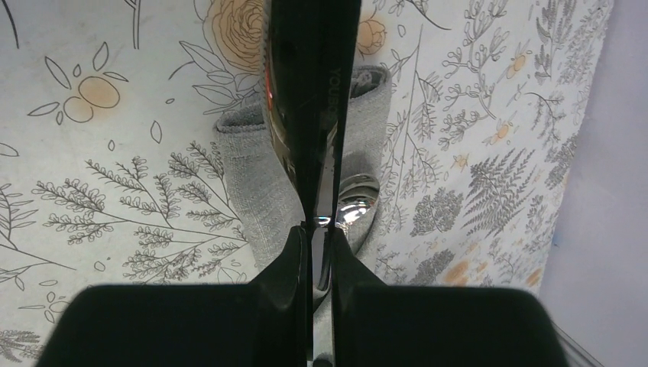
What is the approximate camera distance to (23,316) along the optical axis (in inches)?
6.10

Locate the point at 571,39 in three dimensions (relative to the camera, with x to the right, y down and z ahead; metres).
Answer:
(0.183, -0.110, 0.242)

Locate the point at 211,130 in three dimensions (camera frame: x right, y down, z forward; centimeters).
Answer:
(-5.2, -2.6, 14.9)

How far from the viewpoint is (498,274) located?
475 millimetres

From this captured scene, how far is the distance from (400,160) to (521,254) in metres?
0.364

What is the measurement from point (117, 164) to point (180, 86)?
0.140 feet

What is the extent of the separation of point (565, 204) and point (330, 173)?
45.7cm

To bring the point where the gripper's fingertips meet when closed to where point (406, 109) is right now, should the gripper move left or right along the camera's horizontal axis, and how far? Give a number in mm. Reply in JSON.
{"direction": "right", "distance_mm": 52}

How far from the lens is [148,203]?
154mm

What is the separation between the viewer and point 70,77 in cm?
11.4

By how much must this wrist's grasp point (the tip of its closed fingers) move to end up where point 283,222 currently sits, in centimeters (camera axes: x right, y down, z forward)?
(-2.0, 0.0, 2.8)

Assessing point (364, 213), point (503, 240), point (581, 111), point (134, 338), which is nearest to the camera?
point (134, 338)

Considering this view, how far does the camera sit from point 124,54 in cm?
11.7

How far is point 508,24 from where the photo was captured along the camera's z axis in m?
0.202

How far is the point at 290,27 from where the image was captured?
82 millimetres

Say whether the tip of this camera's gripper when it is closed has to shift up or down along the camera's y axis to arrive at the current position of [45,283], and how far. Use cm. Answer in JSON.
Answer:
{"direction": "down", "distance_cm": 2.6}

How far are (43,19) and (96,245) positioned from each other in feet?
0.315

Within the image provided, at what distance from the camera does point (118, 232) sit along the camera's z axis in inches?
6.07

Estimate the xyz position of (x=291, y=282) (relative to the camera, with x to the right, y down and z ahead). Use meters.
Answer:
(-0.008, 0.023, 0.080)

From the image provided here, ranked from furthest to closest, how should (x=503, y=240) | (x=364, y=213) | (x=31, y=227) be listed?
(x=503, y=240)
(x=364, y=213)
(x=31, y=227)

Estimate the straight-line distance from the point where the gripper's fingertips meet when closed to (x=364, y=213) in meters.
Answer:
0.055

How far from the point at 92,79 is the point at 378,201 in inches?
6.44

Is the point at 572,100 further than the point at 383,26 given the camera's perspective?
Yes

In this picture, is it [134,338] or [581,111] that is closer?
[134,338]

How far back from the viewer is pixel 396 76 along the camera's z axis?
0.598ft

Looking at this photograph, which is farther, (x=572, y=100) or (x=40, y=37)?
(x=572, y=100)

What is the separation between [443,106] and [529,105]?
10.3 centimetres
